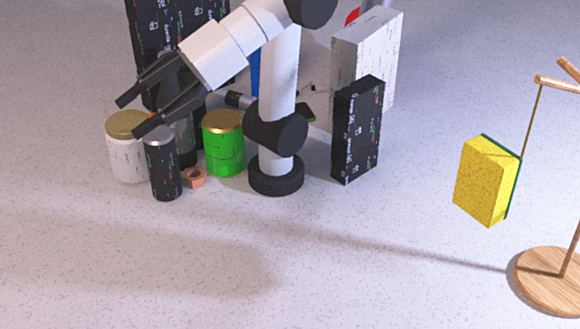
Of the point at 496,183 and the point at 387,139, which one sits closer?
the point at 496,183

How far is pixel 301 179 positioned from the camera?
1147mm

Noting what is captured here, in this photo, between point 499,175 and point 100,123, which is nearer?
point 499,175

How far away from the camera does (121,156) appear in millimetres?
1128

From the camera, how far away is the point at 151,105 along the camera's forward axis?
1331 mm

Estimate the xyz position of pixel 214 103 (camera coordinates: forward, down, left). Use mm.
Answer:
(1376, -130, 162)

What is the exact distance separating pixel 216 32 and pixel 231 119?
1.060 feet

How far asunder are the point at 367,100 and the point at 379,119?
0.07m

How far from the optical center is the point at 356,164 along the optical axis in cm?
115.7

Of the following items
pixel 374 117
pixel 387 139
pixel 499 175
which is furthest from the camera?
pixel 387 139

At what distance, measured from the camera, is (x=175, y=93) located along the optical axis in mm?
1107

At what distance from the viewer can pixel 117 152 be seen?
1124 mm

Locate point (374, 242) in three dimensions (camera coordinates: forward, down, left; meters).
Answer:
(1.055, 0.128, -0.138)

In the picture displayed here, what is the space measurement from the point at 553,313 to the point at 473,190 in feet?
0.86

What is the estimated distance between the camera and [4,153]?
4.083 feet

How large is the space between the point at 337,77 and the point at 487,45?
556mm

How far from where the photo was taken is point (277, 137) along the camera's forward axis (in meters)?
1.05
